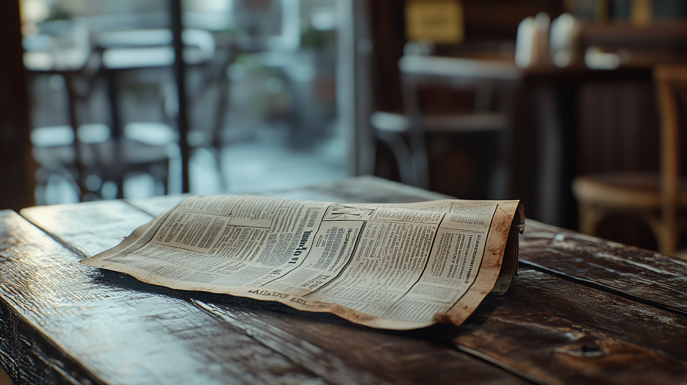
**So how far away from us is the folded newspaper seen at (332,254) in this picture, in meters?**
0.784 meters.

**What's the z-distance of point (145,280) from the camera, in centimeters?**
76.6 centimeters.

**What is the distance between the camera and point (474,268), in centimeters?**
76.3 centimeters.

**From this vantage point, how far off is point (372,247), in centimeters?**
78.2 centimeters.

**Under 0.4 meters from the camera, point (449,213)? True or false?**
False.

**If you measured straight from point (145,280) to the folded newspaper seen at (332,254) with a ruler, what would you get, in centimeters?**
15.6 centimeters.

